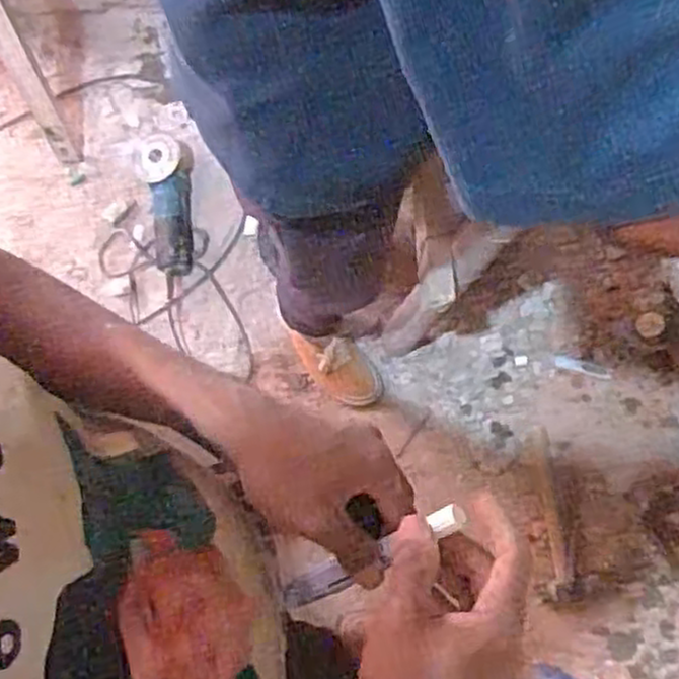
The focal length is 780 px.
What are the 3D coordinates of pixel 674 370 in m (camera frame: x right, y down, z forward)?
(0.593, 0.053, 1.385)

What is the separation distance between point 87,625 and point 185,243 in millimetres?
1299

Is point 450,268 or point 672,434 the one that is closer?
point 450,268

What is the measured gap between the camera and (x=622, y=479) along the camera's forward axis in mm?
1390

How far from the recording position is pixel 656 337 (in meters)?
1.40

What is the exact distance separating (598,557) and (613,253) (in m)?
0.54

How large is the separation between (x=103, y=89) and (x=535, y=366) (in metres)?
1.02

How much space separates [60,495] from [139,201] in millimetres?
1323

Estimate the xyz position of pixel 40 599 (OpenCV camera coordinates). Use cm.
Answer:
(-10.1, 8.7, 26.5)

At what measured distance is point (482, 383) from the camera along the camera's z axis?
1.48 m

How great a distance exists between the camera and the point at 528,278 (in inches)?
58.05

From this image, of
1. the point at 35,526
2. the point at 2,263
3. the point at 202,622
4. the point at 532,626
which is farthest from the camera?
the point at 532,626

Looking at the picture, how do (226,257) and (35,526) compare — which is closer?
(35,526)

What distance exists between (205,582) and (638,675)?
120.1cm

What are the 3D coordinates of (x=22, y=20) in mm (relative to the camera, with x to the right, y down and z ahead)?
(-654, -660, 1584)

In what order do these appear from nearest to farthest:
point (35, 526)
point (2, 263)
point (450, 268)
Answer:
point (35, 526) < point (2, 263) < point (450, 268)

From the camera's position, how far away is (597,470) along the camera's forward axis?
4.600 feet

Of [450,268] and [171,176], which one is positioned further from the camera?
[171,176]

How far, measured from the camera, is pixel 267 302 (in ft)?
4.98

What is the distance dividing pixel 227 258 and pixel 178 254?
3.83 inches

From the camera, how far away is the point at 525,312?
1480mm

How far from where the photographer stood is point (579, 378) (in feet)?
4.74

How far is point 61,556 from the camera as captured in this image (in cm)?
28.0
